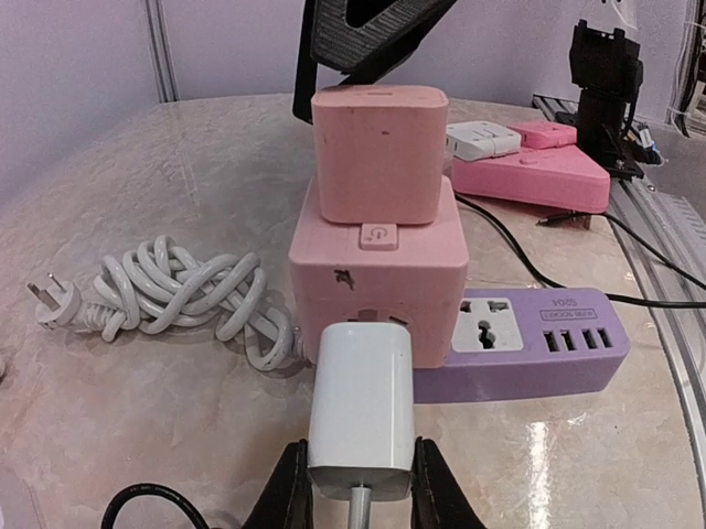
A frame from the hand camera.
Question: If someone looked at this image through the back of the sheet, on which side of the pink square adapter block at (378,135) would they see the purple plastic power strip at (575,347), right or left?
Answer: left

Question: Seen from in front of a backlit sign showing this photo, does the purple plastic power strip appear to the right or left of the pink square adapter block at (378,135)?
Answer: right

